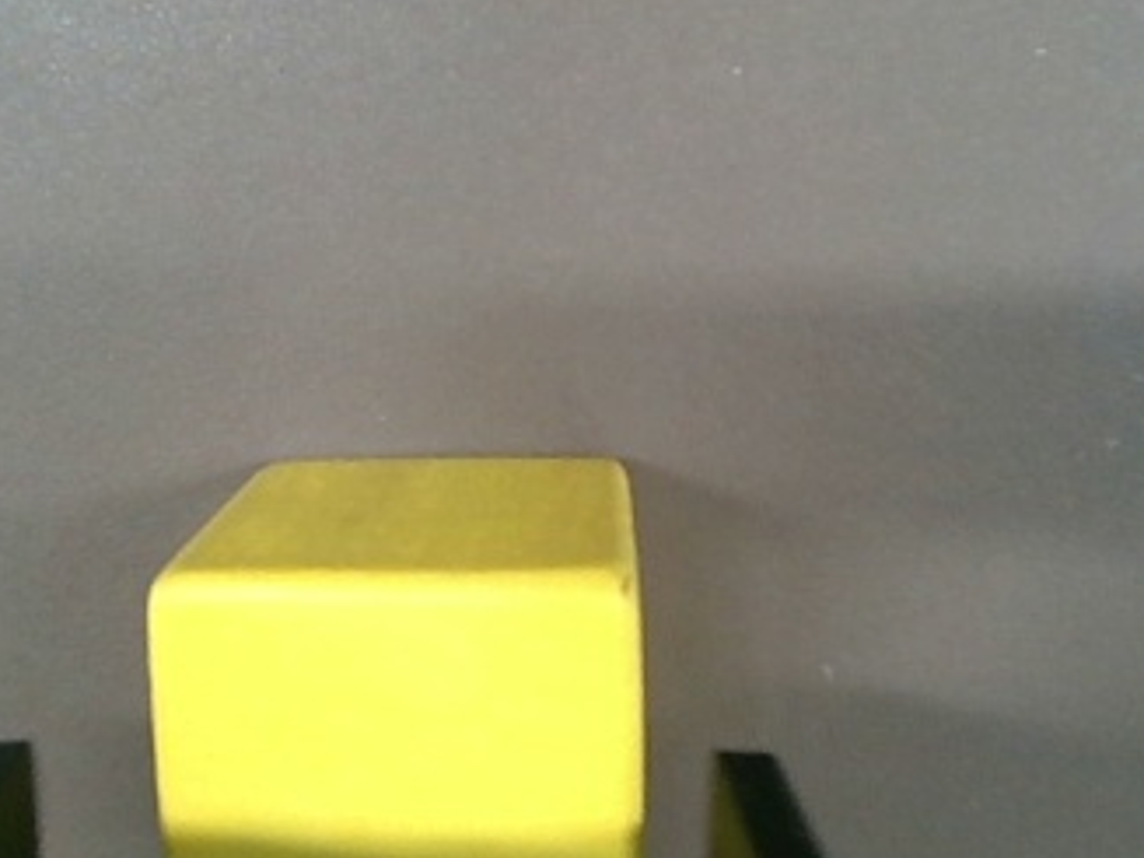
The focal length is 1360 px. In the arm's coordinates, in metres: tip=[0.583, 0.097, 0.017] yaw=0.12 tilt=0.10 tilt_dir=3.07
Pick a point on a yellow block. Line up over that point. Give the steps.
Yellow block: at (400, 733)
Going straight down, the gripper lands at: (384, 803)
Error right in the picture ≈ 0.005 m
Error up in the picture ≈ 0.020 m
Picture right, in the arm's axes = (cos(yaw), sin(yaw)) = (cos(0.12), sin(0.12)) = (0.993, 0.120)
Picture up, in the arm's axes = (-sin(yaw), cos(yaw)) = (-0.120, 0.993)
Move = error right × picture right + error up × picture up = 0.005 × (0.993, 0.120) + 0.020 × (-0.120, 0.993) = (0.003, 0.020) m
Target = tip + move = (0.583, 0.097) + (0.003, 0.020) = (0.586, 0.117) m
Distance to move = √(0.003² + 0.020²) = 0.02022 m
Lined up before moving (within 0.02 m)? 0.02022 ≥ 0.02, so no
